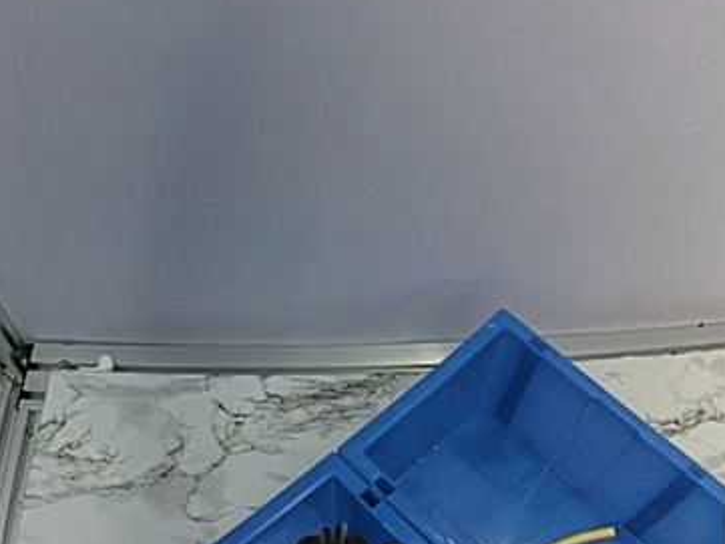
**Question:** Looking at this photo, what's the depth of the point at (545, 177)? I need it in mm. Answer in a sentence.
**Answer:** The depth of the point at (545, 177) is 427 mm.

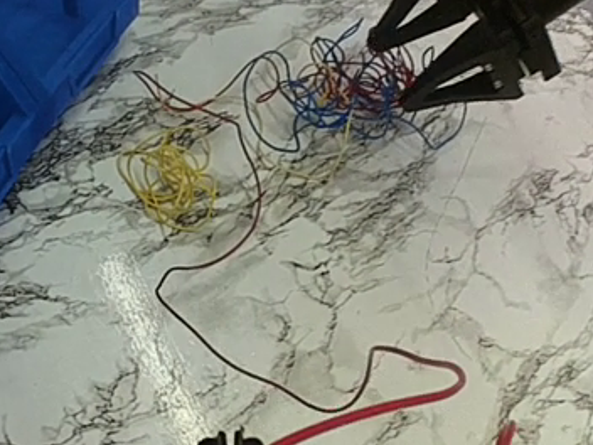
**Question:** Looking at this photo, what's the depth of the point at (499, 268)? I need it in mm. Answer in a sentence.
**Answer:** The depth of the point at (499, 268) is 436 mm.

